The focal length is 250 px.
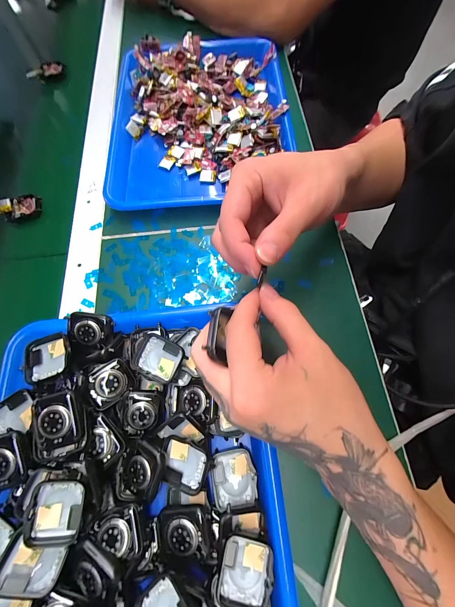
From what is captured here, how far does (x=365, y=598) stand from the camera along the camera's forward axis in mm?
200

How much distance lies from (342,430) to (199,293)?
19.8cm

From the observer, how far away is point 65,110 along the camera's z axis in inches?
40.76

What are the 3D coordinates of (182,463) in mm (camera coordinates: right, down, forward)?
(-40, 141, 220)

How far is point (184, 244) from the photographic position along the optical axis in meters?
0.316

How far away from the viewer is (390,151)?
0.882 feet

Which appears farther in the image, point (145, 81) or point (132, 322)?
point (145, 81)

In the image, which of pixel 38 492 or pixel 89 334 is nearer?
pixel 38 492

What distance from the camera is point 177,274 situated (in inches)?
11.82

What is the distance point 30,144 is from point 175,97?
1.013 m

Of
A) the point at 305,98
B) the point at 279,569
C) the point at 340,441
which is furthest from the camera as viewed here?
the point at 305,98

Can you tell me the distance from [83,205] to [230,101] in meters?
0.259

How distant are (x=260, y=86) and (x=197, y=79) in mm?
99

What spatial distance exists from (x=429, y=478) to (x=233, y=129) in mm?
587

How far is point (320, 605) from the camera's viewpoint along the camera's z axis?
0.192m

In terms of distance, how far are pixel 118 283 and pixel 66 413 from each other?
0.488 ft

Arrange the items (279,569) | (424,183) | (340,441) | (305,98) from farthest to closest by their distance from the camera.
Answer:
1. (305,98)
2. (424,183)
3. (279,569)
4. (340,441)

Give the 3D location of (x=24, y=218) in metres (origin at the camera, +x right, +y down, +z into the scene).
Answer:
(-0.273, -0.115, 0.338)

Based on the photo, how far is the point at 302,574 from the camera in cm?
20.4

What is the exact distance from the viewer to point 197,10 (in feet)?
1.481

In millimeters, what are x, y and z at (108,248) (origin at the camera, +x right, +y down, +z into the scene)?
(-150, -69, 317)

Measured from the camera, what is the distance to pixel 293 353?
0.154 m

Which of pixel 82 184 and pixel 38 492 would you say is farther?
pixel 82 184
